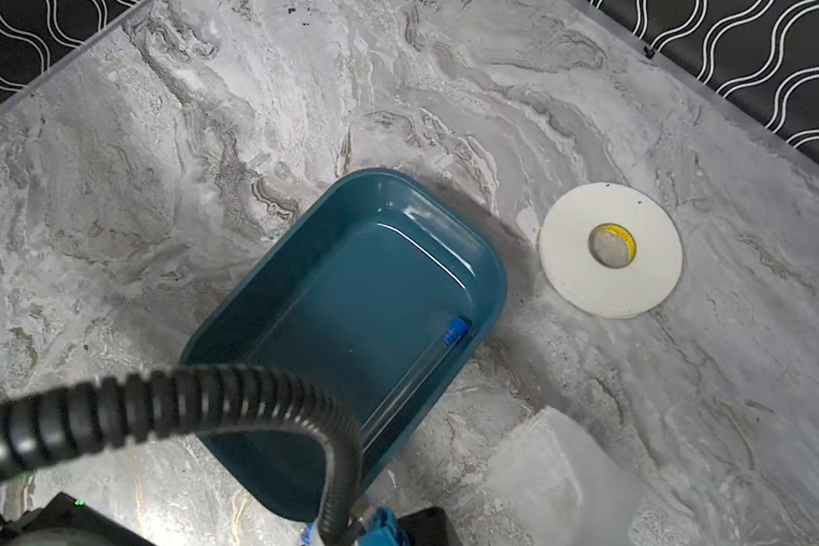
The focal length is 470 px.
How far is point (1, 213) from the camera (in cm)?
45.3
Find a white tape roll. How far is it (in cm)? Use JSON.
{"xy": [606, 225], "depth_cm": 42.9}
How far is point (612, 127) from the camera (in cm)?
46.6
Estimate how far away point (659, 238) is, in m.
0.421
